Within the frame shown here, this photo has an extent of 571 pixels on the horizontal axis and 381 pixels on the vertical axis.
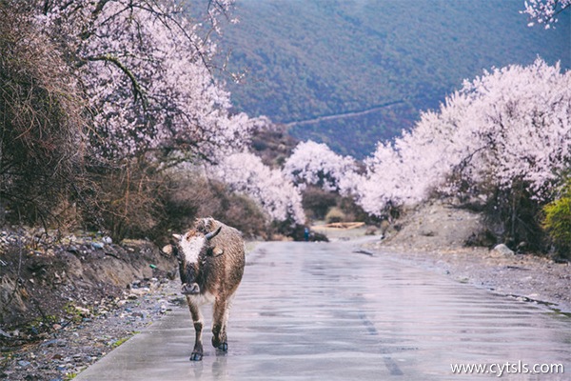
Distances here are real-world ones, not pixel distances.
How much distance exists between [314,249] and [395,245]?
5.27m

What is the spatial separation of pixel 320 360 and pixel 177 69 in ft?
81.5

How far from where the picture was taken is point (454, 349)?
12.6 m

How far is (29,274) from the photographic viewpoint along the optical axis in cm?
1681

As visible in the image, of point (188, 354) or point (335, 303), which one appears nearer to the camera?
point (188, 354)

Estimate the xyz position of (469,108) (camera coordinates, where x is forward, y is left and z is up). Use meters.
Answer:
(52.69, -10.05, 4.49)

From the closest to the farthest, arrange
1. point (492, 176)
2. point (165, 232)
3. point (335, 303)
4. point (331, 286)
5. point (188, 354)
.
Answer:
point (188, 354), point (335, 303), point (331, 286), point (165, 232), point (492, 176)

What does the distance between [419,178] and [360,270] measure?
36880mm

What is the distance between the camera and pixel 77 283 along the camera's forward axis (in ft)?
63.2

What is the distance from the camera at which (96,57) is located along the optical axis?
22.9 meters

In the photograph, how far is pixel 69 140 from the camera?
13922mm

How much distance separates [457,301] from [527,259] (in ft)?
69.8

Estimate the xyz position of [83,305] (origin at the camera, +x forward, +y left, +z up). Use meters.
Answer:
(18.00, 3.77, -2.14)

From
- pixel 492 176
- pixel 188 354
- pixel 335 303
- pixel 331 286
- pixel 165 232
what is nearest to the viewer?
pixel 188 354

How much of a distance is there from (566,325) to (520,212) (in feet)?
98.7

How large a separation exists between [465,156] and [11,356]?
39.4m

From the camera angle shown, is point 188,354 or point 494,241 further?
point 494,241

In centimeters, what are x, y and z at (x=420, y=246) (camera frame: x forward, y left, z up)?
(5325, -743, -307)

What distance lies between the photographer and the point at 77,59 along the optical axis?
911 inches

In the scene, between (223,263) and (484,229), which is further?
(484,229)

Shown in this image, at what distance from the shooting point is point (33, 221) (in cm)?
1839

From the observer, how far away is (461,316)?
16.7m

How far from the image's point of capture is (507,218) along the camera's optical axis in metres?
45.5
